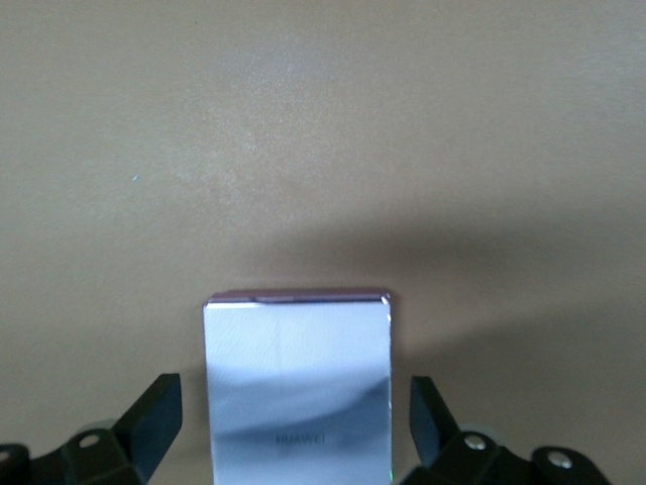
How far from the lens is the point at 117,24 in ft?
0.537

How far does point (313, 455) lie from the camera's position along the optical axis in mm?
157

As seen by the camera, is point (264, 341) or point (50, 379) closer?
point (264, 341)

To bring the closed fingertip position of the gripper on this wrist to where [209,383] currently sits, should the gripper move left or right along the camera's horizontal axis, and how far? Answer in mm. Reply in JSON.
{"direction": "left", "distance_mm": 36}

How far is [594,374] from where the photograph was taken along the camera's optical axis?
16.1cm

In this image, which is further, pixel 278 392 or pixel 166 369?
pixel 166 369

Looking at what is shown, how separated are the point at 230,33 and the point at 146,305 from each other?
0.122 m

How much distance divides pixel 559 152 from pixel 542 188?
16 millimetres

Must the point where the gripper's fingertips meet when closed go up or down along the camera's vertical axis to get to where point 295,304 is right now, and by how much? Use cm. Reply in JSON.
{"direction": "up", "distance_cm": 3.6}

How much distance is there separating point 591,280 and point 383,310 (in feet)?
0.287

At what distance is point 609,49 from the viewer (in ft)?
0.493

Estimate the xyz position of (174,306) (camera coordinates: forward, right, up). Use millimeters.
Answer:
(172, -67, -28)

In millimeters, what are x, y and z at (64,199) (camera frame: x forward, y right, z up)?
(172, -116, 20)

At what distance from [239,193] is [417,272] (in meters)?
0.082

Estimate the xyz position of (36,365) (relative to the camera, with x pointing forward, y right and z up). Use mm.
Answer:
(179, -134, -56)

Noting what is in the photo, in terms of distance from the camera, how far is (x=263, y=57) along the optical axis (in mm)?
160

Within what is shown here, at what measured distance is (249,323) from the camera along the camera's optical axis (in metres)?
0.153

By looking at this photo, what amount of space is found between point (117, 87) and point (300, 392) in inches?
5.87

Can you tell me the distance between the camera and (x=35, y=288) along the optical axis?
0.578ft

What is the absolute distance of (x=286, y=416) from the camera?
15.5cm

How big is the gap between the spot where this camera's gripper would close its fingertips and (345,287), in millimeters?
46

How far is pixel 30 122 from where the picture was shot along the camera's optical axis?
0.558 ft

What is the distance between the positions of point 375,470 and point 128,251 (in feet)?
0.459

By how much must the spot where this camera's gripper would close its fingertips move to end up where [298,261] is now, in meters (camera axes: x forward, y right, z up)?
(0.003, -0.001, 0.052)
